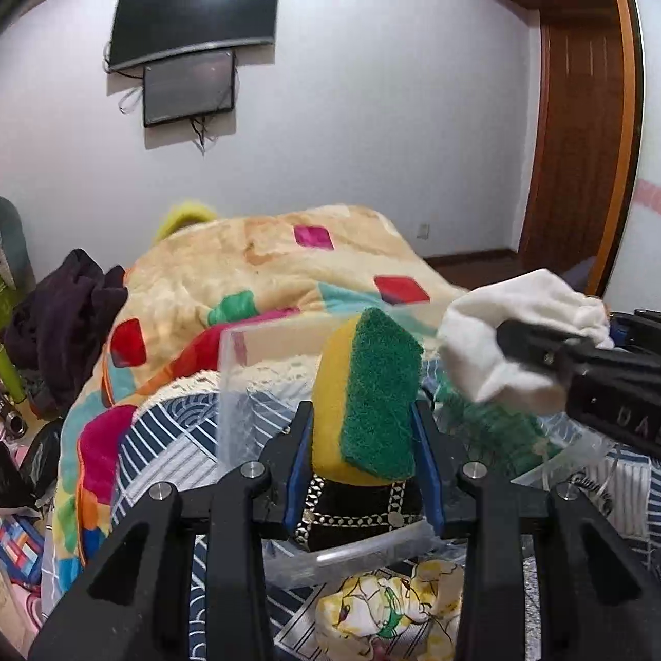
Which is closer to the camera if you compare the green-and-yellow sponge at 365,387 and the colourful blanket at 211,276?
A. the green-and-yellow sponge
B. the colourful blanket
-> A. the green-and-yellow sponge
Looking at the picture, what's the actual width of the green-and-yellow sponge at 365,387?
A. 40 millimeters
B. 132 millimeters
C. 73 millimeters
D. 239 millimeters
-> A. 40 millimeters
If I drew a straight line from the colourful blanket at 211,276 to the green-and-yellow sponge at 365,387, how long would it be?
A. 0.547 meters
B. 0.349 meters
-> A. 0.547 meters
